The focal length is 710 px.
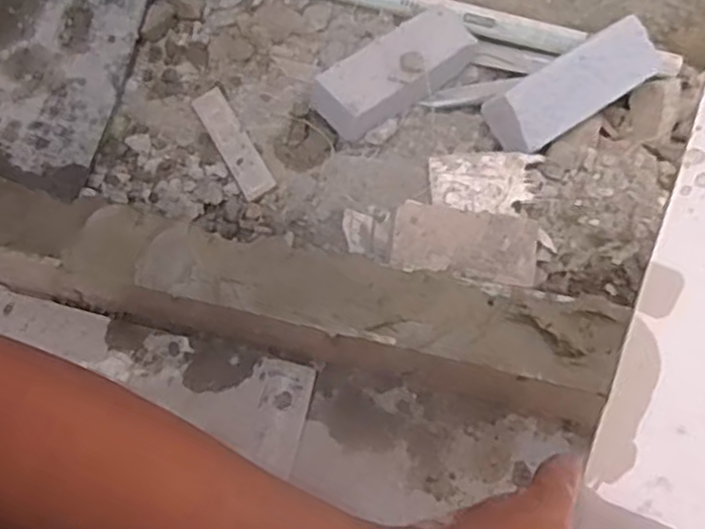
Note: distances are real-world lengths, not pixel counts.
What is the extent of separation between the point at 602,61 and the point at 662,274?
54.0 centimetres

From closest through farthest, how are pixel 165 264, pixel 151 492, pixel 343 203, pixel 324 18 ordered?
pixel 151 492 → pixel 165 264 → pixel 343 203 → pixel 324 18

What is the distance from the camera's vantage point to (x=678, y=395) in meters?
0.354

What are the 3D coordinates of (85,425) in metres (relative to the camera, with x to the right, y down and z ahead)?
(-0.099, 0.059, 0.254)

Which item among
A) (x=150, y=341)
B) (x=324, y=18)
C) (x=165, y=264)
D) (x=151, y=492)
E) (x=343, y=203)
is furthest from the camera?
(x=324, y=18)

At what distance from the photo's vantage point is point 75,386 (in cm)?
25.0

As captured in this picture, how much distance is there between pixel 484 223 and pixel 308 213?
0.194 metres

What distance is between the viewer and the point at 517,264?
29.83 inches

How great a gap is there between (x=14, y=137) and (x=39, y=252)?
243 millimetres

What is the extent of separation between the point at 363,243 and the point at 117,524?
0.568 m

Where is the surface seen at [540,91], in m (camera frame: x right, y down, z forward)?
(0.199, -0.188, 0.802)

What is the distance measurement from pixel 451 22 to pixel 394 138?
152 millimetres

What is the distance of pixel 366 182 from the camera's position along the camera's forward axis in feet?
2.719

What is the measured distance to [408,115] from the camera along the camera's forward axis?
0.862 metres

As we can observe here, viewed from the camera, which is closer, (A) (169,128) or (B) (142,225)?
(B) (142,225)

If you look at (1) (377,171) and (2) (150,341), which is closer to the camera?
(2) (150,341)

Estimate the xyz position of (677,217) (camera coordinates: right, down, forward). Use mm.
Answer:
(150, -22, 354)

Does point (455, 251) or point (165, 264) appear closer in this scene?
point (165, 264)

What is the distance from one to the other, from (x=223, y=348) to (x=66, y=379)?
17.55 inches

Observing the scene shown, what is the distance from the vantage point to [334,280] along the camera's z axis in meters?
0.642

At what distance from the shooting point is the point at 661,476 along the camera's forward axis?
35.5 cm

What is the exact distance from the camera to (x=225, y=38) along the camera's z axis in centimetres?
89.5

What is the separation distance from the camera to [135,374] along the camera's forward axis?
670mm
